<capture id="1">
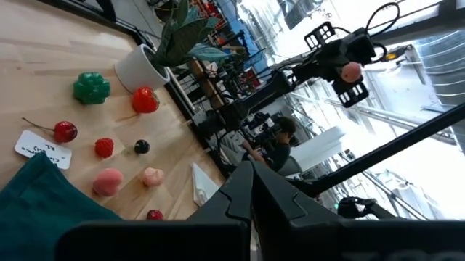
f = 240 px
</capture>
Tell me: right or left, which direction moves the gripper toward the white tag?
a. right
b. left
b. left
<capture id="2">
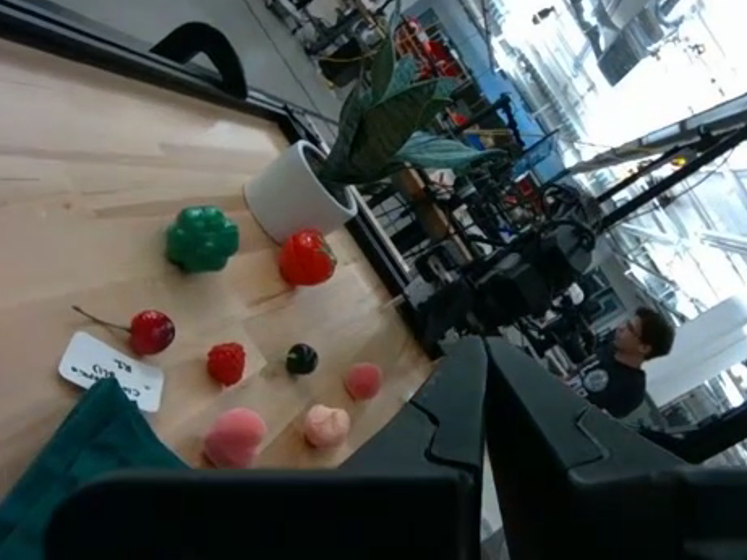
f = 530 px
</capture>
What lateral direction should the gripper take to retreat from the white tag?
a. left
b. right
b. right
